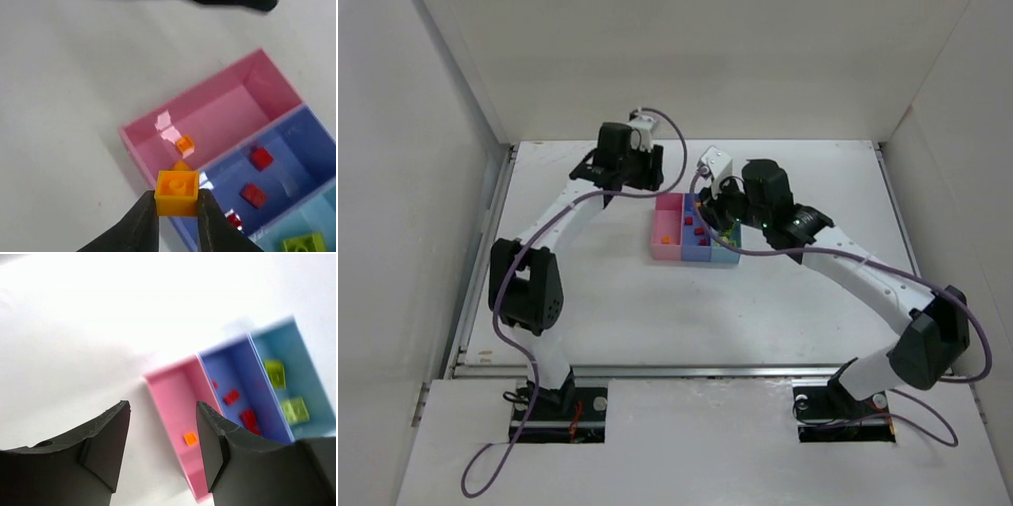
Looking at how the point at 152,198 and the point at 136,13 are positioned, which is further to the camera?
the point at 136,13

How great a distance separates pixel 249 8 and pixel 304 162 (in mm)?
216

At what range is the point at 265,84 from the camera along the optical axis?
0.39 metres

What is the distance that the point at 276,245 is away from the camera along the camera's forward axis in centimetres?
36.2

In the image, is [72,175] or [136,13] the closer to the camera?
[72,175]

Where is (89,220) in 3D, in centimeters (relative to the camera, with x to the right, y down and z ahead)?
(-8.1, 9.8, 37.6)

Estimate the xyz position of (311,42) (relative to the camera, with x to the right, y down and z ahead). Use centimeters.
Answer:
(18.0, -10.4, 45.2)

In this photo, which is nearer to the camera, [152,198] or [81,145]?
[152,198]

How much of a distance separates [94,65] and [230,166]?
0.20 meters

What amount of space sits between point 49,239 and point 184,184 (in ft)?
0.93

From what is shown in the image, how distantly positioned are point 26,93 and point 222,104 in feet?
0.73

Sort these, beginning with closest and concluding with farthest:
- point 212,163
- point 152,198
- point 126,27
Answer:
1. point 152,198
2. point 212,163
3. point 126,27

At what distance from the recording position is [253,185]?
1.236ft

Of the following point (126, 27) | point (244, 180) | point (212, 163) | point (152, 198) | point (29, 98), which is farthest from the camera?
point (126, 27)

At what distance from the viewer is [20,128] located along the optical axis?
0.41m

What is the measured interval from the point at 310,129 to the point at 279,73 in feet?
0.21

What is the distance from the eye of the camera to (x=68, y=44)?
44.8 centimetres

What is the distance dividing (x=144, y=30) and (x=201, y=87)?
0.14m

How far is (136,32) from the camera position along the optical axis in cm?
45.5

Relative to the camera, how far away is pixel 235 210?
37.6 cm

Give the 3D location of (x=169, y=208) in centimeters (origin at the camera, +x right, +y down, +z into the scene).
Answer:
(0.1, 2.7, 11.9)

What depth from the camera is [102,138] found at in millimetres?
408

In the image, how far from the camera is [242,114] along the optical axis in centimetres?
41.5
